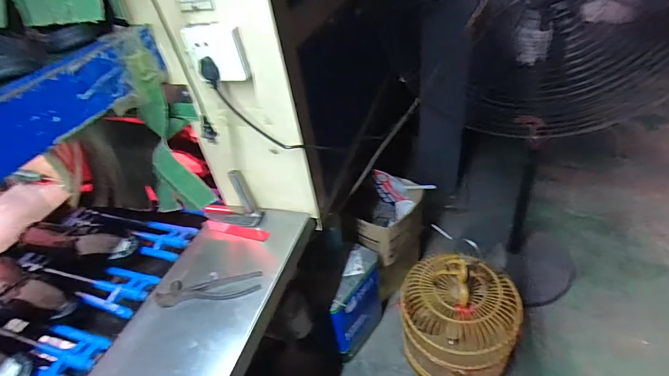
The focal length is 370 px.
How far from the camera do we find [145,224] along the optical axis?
89.0 centimetres

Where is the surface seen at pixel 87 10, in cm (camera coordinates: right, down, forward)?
(-40.7, -29.3, 60.3)

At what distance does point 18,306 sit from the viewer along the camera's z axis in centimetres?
71.5

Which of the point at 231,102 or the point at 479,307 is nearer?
the point at 231,102

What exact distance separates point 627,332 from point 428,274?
760 mm

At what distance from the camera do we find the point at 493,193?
1.758 meters

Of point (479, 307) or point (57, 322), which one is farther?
point (479, 307)

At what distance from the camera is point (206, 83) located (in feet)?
2.052

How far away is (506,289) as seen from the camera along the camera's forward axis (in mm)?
1076

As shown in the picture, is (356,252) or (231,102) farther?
(356,252)

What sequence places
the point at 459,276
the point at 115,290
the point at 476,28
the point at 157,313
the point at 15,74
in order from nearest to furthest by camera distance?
the point at 15,74, the point at 157,313, the point at 115,290, the point at 459,276, the point at 476,28

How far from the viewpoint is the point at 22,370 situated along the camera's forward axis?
2.065 ft

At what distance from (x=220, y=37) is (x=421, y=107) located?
106.6 cm

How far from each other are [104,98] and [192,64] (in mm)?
143

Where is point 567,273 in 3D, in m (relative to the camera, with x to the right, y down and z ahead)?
(0.884, 0.324, 1.386)

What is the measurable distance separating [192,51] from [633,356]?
1554 millimetres

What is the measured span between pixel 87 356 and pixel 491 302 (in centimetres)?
94.7

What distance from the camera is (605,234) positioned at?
5.038 ft

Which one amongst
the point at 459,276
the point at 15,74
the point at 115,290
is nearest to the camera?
the point at 15,74

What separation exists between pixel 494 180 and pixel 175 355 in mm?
1581

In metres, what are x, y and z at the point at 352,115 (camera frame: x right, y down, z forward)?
(0.052, -0.205, 1.041)

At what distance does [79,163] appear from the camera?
0.974 meters

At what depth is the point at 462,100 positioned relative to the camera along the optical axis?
149.8cm
